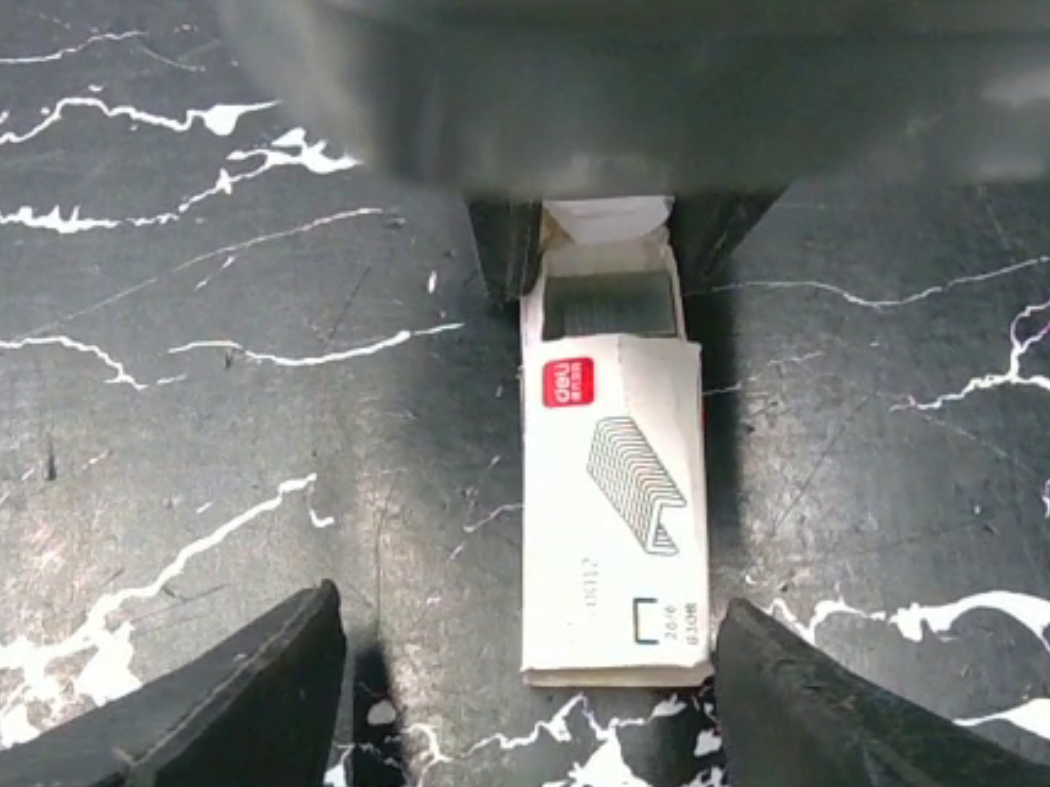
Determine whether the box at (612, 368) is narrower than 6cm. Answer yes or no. yes
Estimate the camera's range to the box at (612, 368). 6.0in
